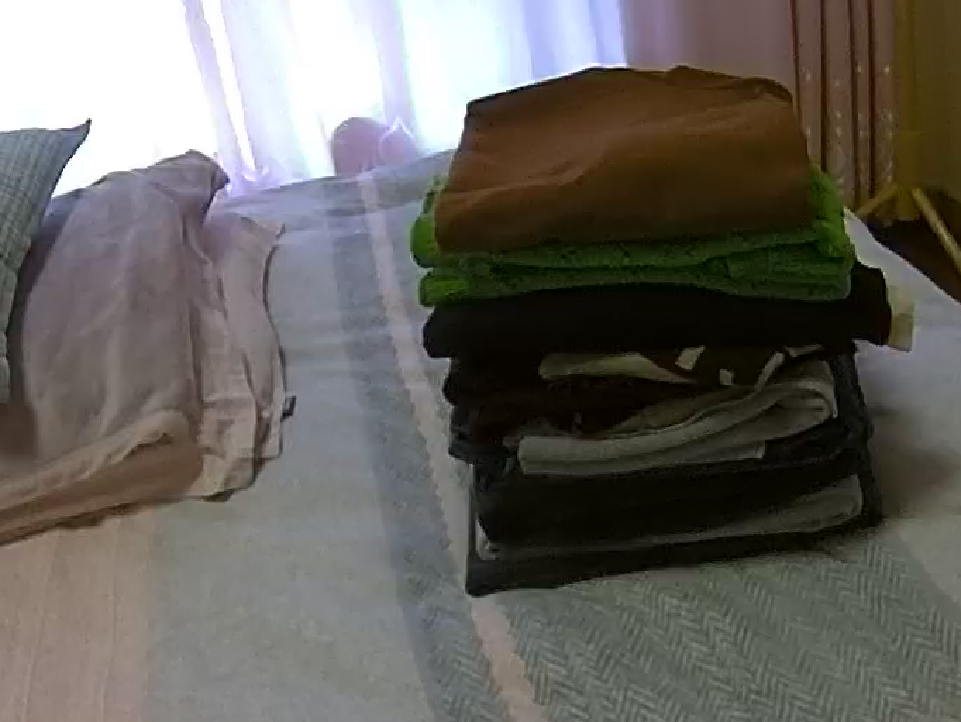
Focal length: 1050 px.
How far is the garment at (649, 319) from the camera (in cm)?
70.0
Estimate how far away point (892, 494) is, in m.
0.756
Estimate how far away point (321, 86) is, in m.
1.858
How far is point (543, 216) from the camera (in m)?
0.640
